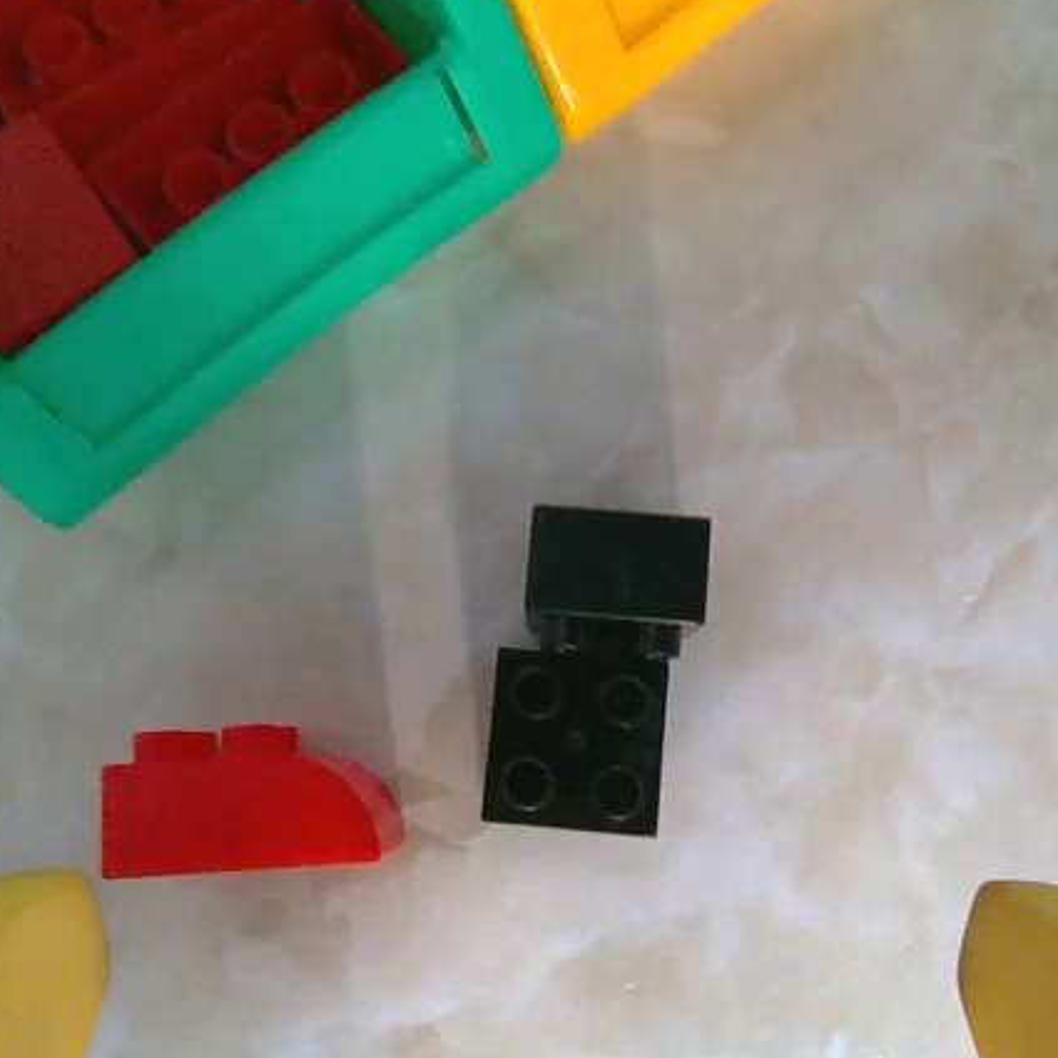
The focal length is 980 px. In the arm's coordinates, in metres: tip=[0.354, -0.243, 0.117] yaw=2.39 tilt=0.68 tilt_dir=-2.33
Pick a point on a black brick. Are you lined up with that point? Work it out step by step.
Black brick: pixel (578, 745)
Where the gripper would land if lowered straight down: (523, 859)
Offset right in the image ~ 0.009 m
Offset up in the image ~ 0.021 m
Image right, in the arm's axes = (cos(yaw), sin(yaw)) = (cos(2.39), sin(2.39)) = (-0.731, 0.683)
Image up, in the arm's axes = (-sin(yaw), cos(yaw)) = (-0.683, -0.731)
Move = offset right * image right + offset up * image up = 0.009 * (-0.731, 0.683) + 0.021 * (-0.683, -0.731) = (-0.021, -0.009) m
Target = tip + move = (0.354, -0.243) + (-0.021, -0.009) = (0.333, -0.252) m
Distance to move = sqrt((-0.021)**2 + (-0.009)**2) = 0.023 m
Lined up (within 0.02 m)? 0.023 >= 0.02, so no
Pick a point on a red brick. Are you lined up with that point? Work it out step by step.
Red brick: pixel (245, 810)
Where the gripper would land if lowered straight down: (523, 859)
Offset right in the image ~ -0.047 m
Offset up in the image ~ 0.009 m
Image right, in the arm's axes = (cos(yaw), sin(yaw)) = (cos(2.39), sin(2.39)) = (-0.731, 0.683)
Image up, in the arm's axes = (-sin(yaw), cos(yaw)) = (-0.683, -0.731)
Move = offset right * image right + offset up * image up = -0.047 * (-0.731, 0.683) + 0.009 * (-0.683, -0.731) = (0.028, -0.039) m
Target = tip + move = (0.354, -0.243) + (0.028, -0.039) = (0.382, -0.282) m
Distance to move = sqrt(0.028**2 + (-0.039)**2) = 0.048 m
Lined up (within 0.02 m)? 0.048 >= 0.02, so no
